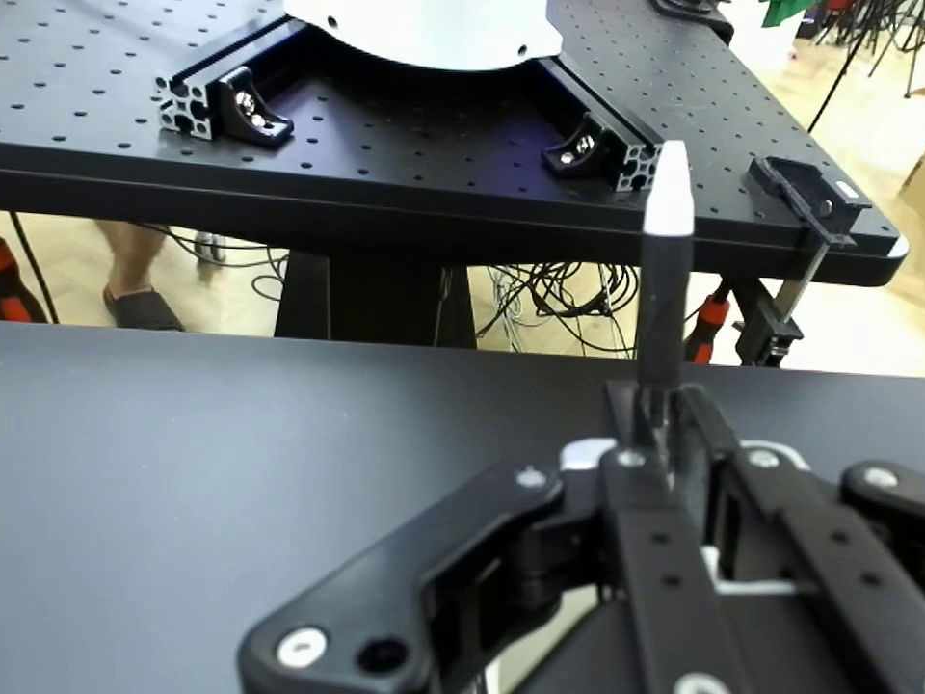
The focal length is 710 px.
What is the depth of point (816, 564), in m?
0.092
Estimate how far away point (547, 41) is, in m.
0.497
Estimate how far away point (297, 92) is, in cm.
44.9
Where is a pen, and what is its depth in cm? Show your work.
Position in the image: (664, 290)
Edge pixels: (641, 264), (691, 268)
Apparent size = √((691 − 641)² + (268 − 264)²) = 50 px
Physical size ≈ 1.1 cm
Distance = focal length × physical size / apparent size = 710 × 1.1 / 50 = 15.6 cm
